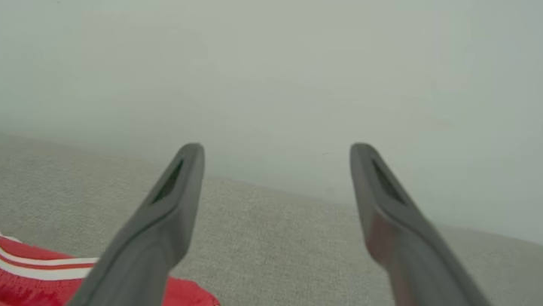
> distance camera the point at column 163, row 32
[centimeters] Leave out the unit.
58.9
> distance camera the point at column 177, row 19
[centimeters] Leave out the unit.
57.6
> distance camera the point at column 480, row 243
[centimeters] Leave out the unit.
40.9
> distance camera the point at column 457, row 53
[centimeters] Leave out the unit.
51.0
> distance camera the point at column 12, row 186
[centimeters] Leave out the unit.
37.8
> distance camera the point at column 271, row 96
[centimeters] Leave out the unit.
59.3
